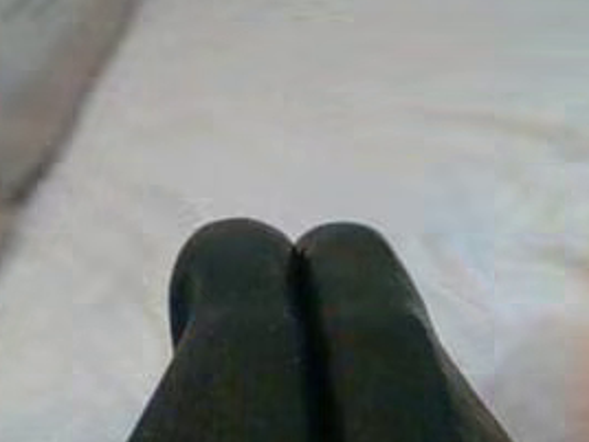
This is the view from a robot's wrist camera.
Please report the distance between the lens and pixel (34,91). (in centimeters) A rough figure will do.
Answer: 82
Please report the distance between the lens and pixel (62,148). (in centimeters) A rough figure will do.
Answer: 83
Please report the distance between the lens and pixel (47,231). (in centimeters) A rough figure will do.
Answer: 68
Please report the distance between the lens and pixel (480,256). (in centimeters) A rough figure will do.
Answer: 54
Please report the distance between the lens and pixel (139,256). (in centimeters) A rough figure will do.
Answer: 62
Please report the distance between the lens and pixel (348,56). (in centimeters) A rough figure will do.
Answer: 89
